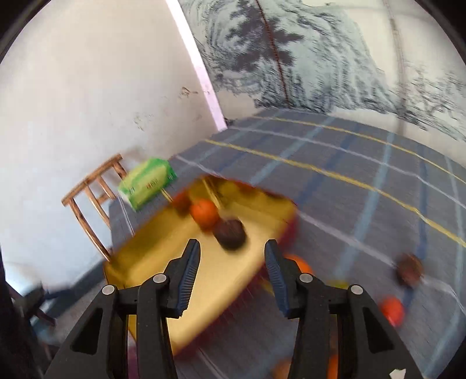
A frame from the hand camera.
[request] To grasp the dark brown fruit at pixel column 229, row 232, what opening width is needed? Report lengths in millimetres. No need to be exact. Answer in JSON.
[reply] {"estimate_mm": 39}
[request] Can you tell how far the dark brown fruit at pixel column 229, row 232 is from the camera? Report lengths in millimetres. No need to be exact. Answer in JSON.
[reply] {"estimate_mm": 230}
